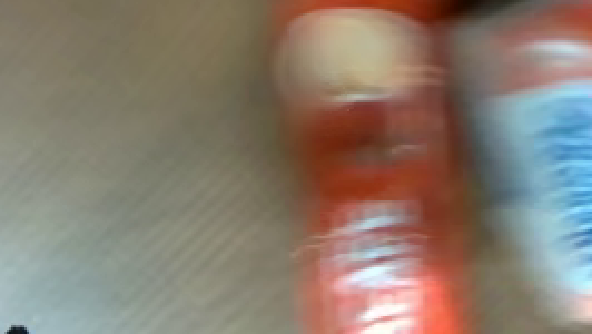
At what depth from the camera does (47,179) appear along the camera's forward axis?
0.500 feet

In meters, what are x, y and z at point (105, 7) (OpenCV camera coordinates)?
(-0.036, -0.031, 0.143)

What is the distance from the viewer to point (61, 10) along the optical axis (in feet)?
0.473

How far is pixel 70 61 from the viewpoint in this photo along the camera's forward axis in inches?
5.77

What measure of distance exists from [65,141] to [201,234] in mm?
33

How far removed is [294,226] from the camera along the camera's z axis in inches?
5.93

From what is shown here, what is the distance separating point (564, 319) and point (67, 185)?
10.6cm

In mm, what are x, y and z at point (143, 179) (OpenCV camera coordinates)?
(-30, 2, 151)

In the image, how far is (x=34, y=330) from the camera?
0.160 m

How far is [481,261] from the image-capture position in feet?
0.487

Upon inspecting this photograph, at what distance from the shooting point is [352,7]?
0.428ft

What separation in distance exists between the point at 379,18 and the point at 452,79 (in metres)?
0.021

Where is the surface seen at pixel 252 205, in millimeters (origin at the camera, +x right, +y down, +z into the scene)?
(-8, 8, 150)

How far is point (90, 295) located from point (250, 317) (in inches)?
1.31

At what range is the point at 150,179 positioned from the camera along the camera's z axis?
0.494 feet

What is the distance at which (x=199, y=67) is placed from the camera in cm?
14.4
